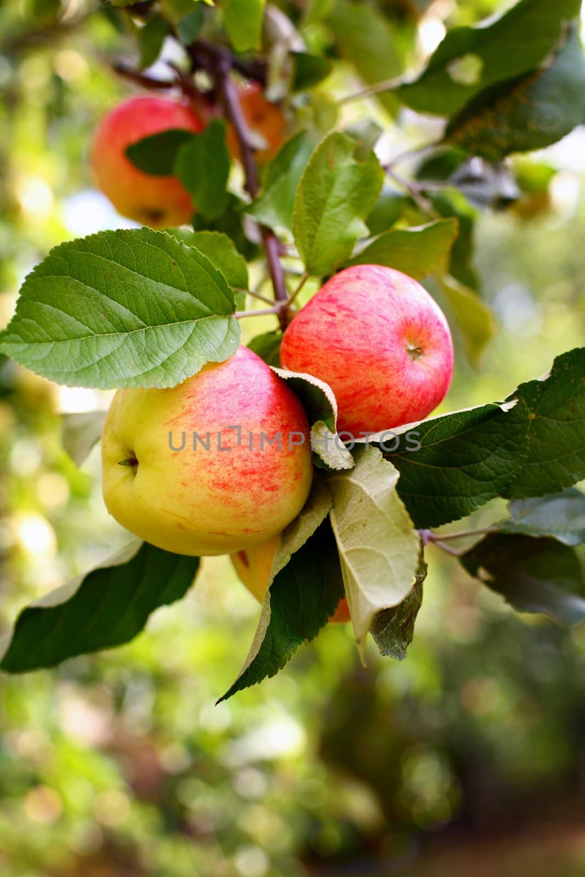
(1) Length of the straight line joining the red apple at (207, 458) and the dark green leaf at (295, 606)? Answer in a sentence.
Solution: The Euclidean distance from the red apple at (207, 458) to the dark green leaf at (295, 606) measures 0.064 m.
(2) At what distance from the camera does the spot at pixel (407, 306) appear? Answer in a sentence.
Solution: The picture puts the spot at pixel (407, 306) at a depth of 0.385 m.
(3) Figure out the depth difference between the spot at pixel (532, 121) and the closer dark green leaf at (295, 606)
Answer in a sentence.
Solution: Taking the dark green leaf at (295, 606) as the reference, the spot at pixel (532, 121) is farther away by 0.163 m.
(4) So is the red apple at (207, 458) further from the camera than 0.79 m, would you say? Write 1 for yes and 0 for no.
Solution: 0
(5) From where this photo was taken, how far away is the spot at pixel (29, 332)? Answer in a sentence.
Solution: From the lens, the spot at pixel (29, 332) is about 0.338 m away.
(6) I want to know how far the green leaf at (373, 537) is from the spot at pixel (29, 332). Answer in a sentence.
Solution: The real-world distance between the green leaf at (373, 537) and the spot at pixel (29, 332) is approximately 0.138 m.
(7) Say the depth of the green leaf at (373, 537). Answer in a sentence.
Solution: The distance from the camera to the green leaf at (373, 537) is 0.321 m.
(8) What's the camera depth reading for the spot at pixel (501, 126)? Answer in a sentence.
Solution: The depth at the spot at pixel (501, 126) is 0.530 m.
